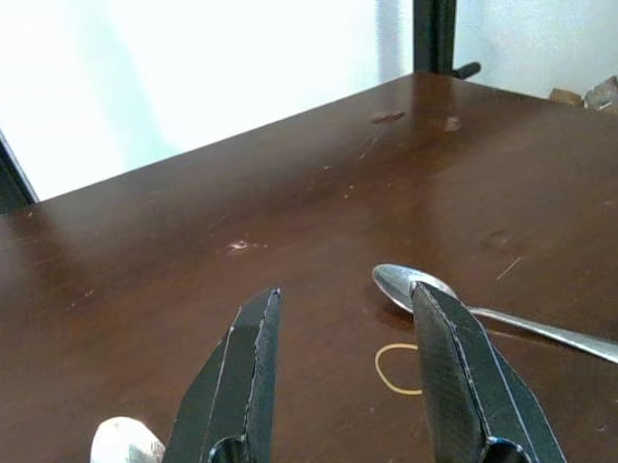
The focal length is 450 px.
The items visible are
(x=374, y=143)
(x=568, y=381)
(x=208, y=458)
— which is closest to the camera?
(x=208, y=458)

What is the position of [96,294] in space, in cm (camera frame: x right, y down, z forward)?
(-17.8, 5.3, 37.3)

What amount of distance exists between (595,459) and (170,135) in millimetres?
788

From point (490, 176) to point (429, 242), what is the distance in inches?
5.35

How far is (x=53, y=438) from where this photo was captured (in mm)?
256

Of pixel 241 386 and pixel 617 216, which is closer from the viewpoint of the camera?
pixel 241 386

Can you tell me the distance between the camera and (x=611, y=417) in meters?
0.233

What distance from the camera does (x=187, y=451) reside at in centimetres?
6.7

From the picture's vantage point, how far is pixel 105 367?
0.987 feet

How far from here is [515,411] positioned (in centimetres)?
7.0

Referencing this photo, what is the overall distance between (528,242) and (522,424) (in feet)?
1.072

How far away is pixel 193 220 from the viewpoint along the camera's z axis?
1.486ft

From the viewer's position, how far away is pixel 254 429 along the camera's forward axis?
7.1 cm

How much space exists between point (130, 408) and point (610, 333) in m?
0.301

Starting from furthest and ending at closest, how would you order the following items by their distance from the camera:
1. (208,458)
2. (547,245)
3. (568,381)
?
1. (547,245)
2. (568,381)
3. (208,458)

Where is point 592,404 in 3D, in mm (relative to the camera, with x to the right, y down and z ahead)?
(154, 94, 240)

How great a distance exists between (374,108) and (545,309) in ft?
1.398

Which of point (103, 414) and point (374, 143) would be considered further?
point (374, 143)

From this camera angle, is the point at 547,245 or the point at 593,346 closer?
the point at 593,346

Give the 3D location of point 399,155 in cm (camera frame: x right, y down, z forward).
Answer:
(10.5, -8.8, 52.0)

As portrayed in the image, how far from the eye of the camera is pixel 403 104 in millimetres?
657

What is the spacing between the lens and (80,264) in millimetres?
412

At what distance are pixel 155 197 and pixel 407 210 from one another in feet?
0.914
